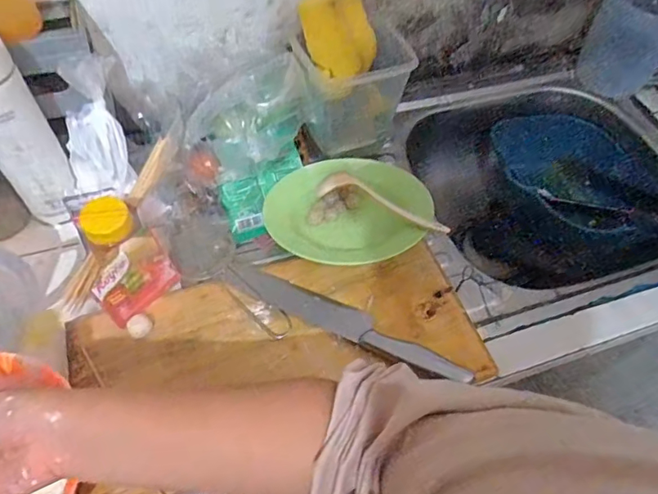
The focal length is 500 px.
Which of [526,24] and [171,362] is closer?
[171,362]

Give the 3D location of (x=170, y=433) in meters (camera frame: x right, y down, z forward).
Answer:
(-0.108, 0.128, 0.345)

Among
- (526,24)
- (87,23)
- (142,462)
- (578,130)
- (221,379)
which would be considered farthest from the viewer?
(578,130)

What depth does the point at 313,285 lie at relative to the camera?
541 mm

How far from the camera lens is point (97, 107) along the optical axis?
0.534 m

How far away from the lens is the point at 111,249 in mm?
481

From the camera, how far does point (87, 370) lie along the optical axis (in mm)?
485

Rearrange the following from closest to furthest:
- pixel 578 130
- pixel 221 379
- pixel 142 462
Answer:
1. pixel 142 462
2. pixel 221 379
3. pixel 578 130

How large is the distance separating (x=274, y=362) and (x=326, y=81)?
333mm

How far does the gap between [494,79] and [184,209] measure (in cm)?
53.5

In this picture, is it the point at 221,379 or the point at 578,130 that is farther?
the point at 578,130

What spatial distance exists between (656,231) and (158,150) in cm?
70.3

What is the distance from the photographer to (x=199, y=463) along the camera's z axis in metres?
0.343

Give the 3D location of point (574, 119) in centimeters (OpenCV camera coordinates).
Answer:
(40.8, -21.1, 81.6)

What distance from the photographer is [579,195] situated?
2.736 ft

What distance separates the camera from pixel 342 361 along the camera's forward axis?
1.649 feet

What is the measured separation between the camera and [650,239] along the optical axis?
29.05 inches

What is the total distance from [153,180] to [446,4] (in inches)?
18.19

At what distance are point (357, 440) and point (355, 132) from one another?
0.446m

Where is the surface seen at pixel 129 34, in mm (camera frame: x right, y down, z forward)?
(-234, -249, 588)

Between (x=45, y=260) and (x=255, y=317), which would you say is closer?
(x=255, y=317)

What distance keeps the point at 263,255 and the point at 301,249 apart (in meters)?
0.069

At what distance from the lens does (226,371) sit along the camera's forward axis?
19.41 inches
